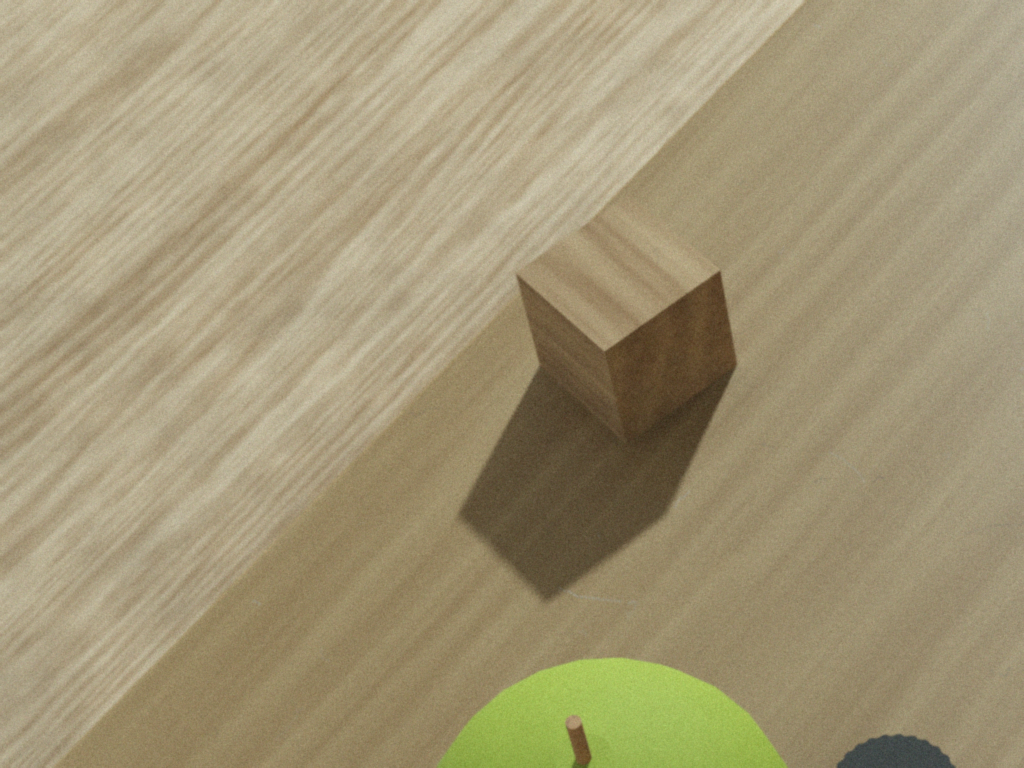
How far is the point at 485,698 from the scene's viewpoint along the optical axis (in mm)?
510

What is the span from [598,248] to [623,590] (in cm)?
6.6

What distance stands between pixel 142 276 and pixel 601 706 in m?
1.316

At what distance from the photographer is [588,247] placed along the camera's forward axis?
0.538 metres

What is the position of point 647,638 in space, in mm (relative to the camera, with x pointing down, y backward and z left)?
(46, -512, -25)

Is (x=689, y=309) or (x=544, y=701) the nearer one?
(x=544, y=701)

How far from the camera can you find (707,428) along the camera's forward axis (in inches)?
21.30

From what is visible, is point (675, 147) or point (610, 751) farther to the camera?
point (675, 147)

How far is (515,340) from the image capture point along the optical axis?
0.564 meters

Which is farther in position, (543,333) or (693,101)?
(693,101)

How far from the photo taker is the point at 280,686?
52.0cm

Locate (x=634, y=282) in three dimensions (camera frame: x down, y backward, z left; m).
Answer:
(-0.019, -0.530, -0.023)

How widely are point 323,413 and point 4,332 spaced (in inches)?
8.80

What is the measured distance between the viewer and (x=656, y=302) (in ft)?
1.727

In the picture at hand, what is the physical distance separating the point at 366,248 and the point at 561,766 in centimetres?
128.8

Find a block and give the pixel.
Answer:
(628,318)

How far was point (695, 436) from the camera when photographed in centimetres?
54.0

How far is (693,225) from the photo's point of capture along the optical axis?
57.5 cm
